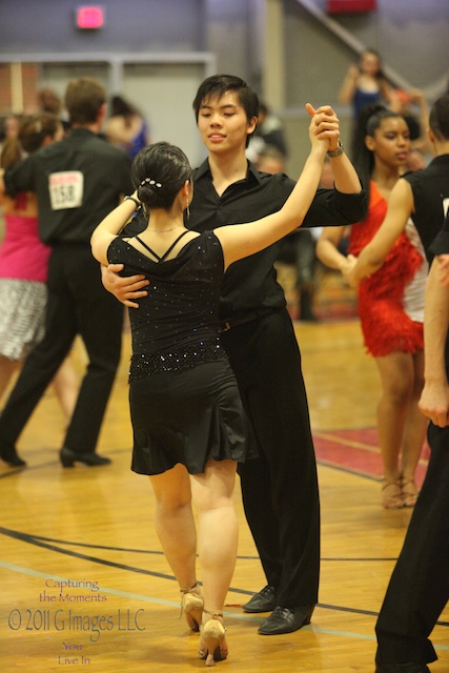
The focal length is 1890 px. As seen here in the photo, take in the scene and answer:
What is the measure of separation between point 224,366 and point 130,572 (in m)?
1.85

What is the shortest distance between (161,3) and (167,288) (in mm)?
21347

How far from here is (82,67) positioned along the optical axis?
26051 mm

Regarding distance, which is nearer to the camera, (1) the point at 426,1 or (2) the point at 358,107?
(2) the point at 358,107

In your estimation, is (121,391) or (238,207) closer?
(238,207)

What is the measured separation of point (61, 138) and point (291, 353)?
526 cm

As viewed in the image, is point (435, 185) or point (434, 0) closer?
point (435, 185)

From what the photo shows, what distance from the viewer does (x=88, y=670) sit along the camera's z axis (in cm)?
568

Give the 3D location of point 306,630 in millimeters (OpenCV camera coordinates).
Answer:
(269, 966, 6222)

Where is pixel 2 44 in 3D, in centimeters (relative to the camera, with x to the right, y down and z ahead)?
(-303, -398, 2585)

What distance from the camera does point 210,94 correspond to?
614 cm

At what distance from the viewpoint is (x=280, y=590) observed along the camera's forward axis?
6.31m

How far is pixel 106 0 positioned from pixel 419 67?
449cm

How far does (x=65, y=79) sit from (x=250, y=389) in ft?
66.4

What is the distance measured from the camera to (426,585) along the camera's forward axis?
5.13 m

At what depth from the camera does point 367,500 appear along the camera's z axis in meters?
9.09

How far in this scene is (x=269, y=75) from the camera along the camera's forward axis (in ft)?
84.9

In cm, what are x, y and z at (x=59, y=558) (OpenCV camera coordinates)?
(-67, 90, 764)

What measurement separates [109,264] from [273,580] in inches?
57.5

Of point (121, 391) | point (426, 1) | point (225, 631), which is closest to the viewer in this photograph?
point (225, 631)

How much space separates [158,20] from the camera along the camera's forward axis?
2648cm

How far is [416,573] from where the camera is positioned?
202 inches

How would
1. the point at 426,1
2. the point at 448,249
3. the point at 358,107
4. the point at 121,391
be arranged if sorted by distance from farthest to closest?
1. the point at 426,1
2. the point at 358,107
3. the point at 121,391
4. the point at 448,249
